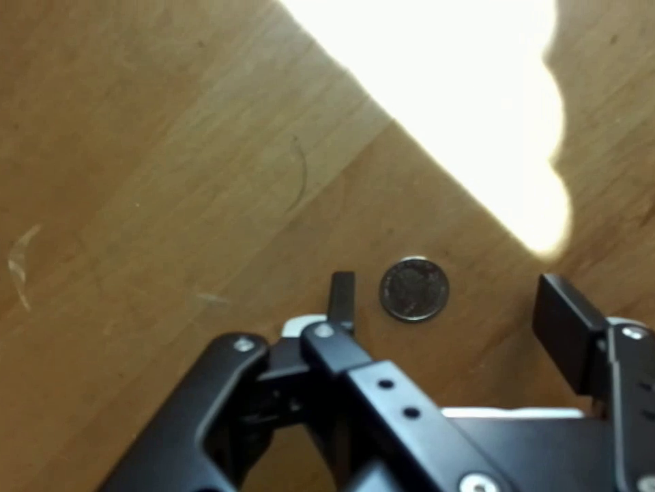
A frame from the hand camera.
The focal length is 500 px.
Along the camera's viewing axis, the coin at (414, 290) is 6.9 in out.
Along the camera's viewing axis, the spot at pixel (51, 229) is 6.9 in out.
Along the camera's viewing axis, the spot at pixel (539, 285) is 6.2 in out.
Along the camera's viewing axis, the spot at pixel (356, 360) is 4.2 in out.
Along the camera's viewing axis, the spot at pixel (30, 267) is 7.1 in out.
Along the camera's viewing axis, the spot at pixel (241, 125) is 6.3 in out.
